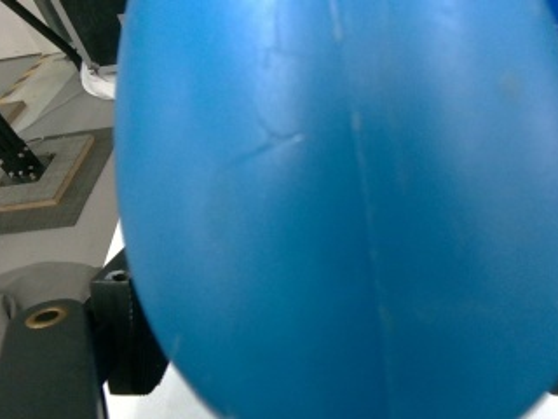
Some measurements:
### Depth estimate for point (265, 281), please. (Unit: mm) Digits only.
48

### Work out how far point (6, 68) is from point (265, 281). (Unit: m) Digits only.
3.014

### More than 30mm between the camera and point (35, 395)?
yep

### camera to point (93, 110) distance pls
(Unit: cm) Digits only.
181.7

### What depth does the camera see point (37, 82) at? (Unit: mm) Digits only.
2157

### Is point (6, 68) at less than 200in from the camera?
yep

